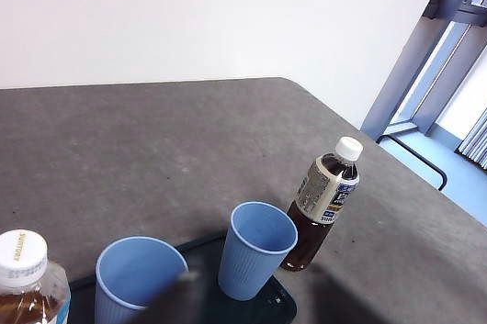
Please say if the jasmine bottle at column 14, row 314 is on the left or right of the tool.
Easy: left.
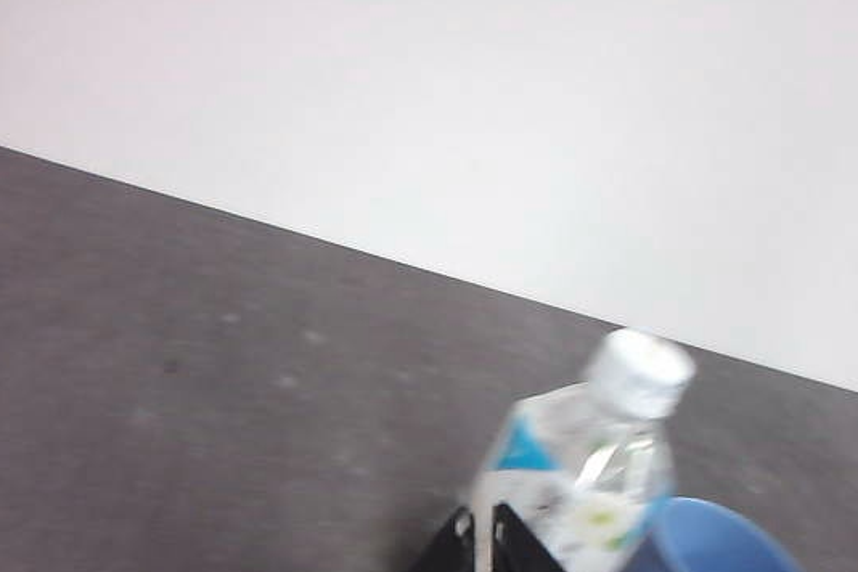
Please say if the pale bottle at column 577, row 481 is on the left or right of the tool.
Easy: right.
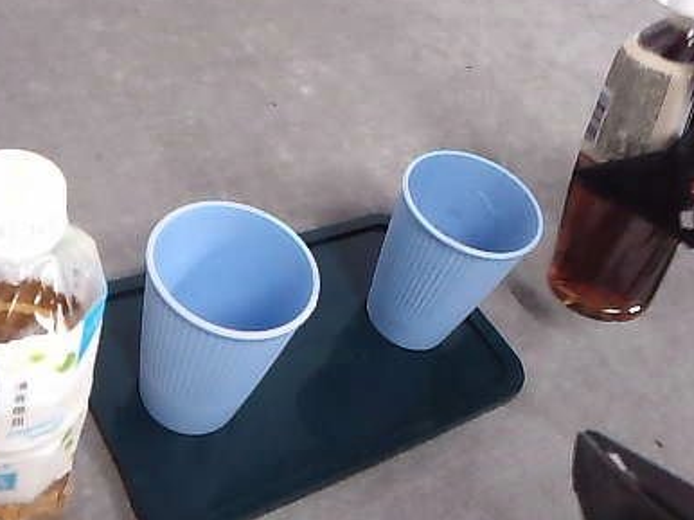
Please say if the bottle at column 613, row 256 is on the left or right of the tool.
Easy: right.
